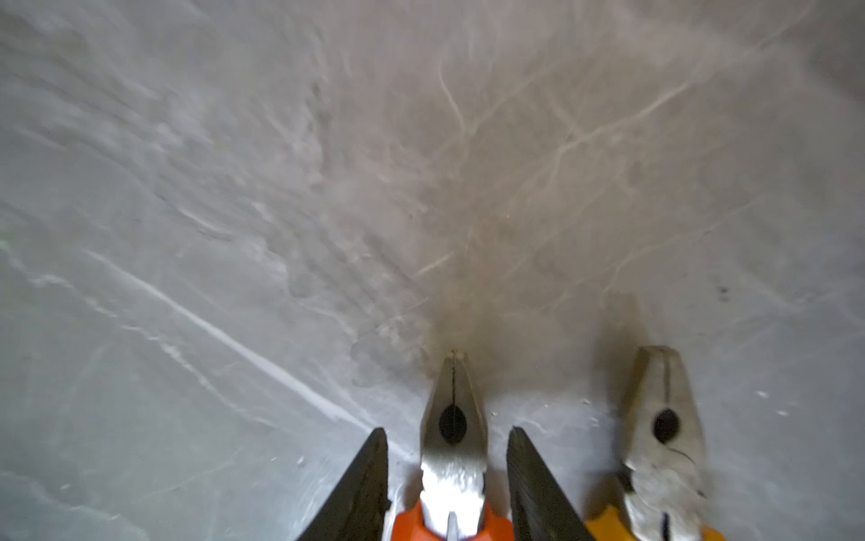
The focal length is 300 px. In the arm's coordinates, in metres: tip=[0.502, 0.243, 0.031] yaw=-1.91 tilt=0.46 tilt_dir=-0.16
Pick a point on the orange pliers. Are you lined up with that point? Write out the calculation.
Orange pliers: at (452, 468)
Where the gripper would land: (444, 439)
Offset right in the picture ≈ 0.002 m
Offset up in the picture ≈ -0.010 m
Picture right, in the arm's axes = (cos(yaw), sin(yaw)) = (cos(-1.91), sin(-1.91)) = (-0.333, -0.943)
Picture up, in the arm's axes = (-sin(yaw), cos(yaw)) = (0.943, -0.333)
Move = offset right × picture right + offset up × picture up = 0.002 × (-0.333, -0.943) + (-0.010) × (0.943, -0.333) = (-0.010, 0.001) m
Target = tip + move = (0.502, 0.243) + (-0.010, 0.001) = (0.492, 0.244) m
Distance to move = √((-0.010)² + 0.001²) = 0.010 m
Lined up (within 0.02 m)? 0.010 < 0.02, so yes
